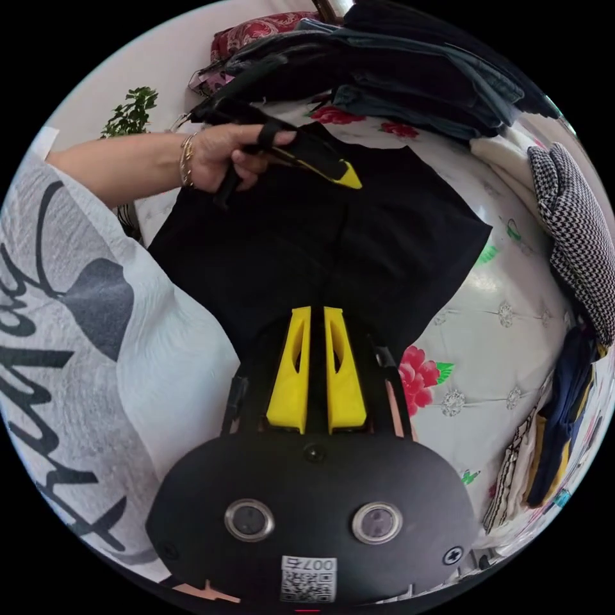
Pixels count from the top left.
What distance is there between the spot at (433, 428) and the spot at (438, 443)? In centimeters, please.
2 centimeters
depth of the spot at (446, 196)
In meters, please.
0.16 meters
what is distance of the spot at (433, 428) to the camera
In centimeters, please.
14 centimeters
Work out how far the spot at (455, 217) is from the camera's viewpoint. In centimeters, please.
16 centimeters
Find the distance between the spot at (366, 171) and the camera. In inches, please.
8 inches
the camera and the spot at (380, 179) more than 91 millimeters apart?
yes
